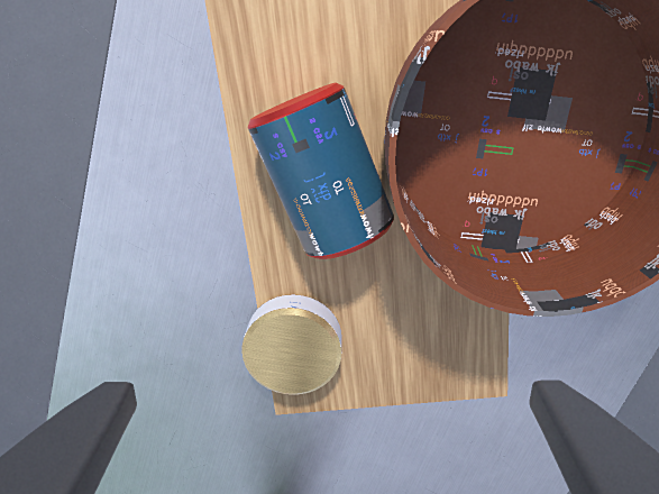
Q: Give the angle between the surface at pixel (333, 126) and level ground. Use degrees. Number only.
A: 37
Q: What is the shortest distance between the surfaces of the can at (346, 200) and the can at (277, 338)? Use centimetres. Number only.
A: 5.3
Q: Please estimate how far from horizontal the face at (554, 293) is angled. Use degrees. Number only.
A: 89
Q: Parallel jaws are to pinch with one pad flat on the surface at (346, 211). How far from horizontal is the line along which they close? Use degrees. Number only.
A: 77
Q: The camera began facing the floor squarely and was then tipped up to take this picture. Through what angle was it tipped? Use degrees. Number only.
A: 20
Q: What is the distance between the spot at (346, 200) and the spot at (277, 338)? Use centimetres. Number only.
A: 14.6
